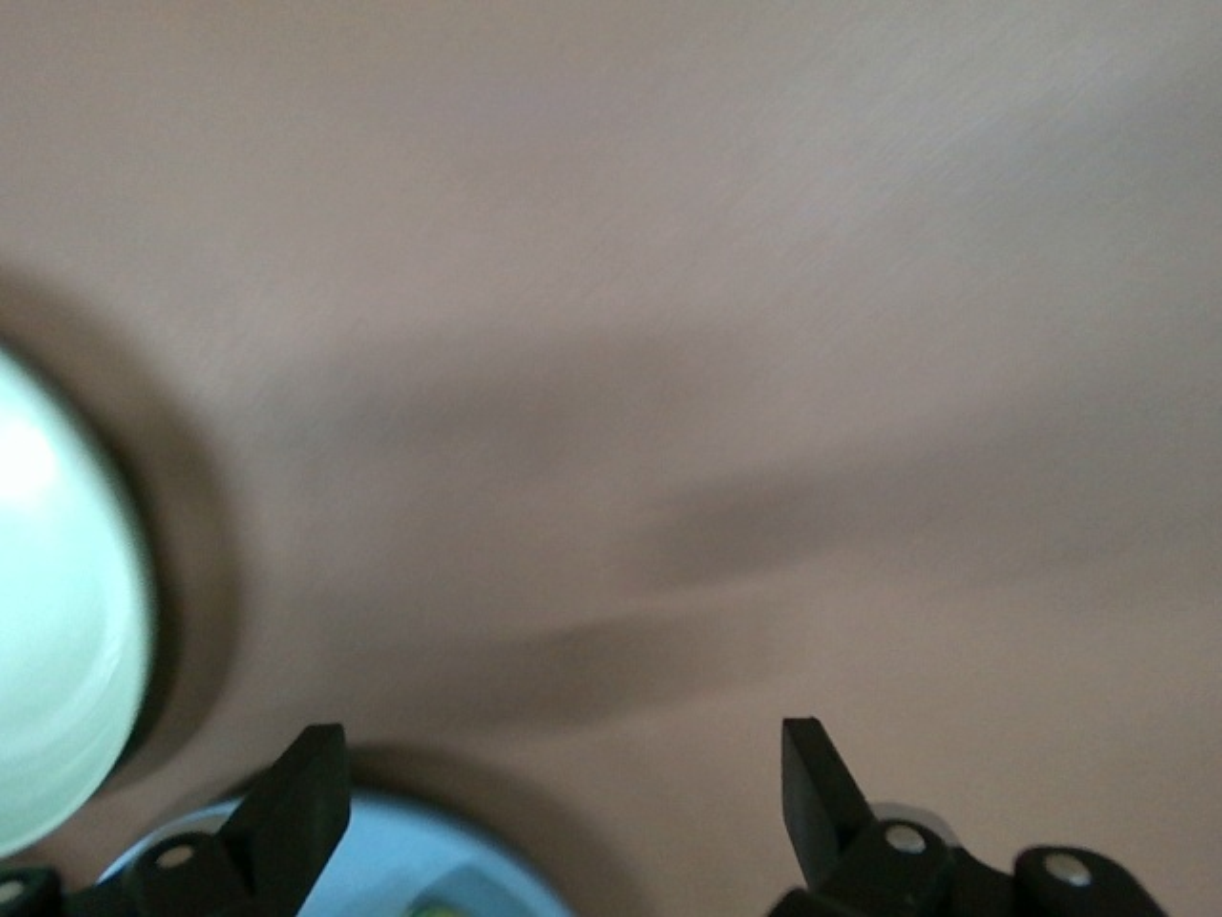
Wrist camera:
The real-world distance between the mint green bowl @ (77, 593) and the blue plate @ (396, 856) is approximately 0.140m.
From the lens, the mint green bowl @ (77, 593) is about 0.241m away.
